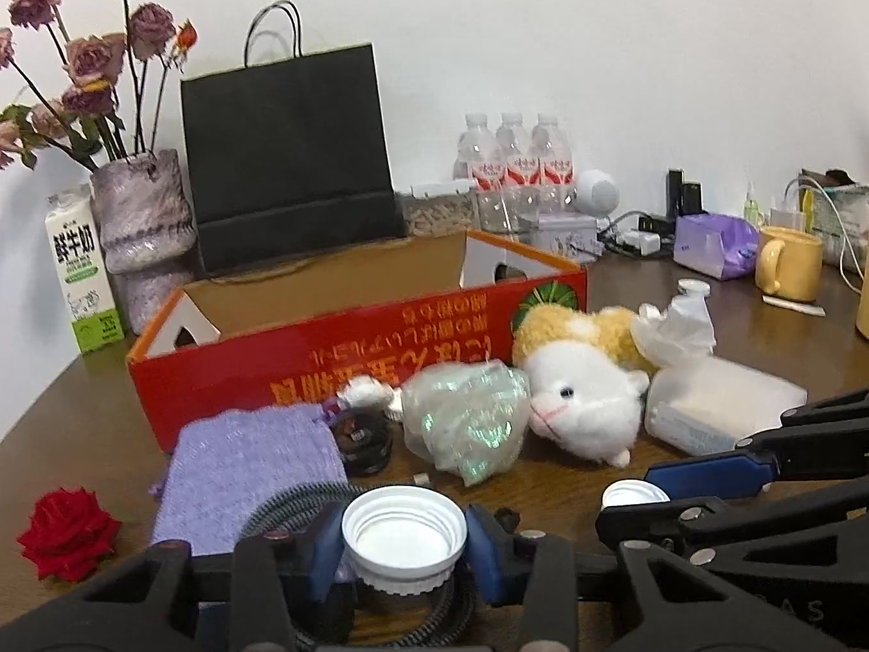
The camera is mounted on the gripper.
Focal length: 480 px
Is the plastic bag near x=465, y=414 less than 0.1 m wide from edge to edge?
Yes
The red rose is where the plush animal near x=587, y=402 has to end up. Which way does it move, left or right?
Left
Pretend the robot grabs the purple pouch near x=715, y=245 and brings it to the red rose. Does the gripper carry it left or right in the frame?
Left
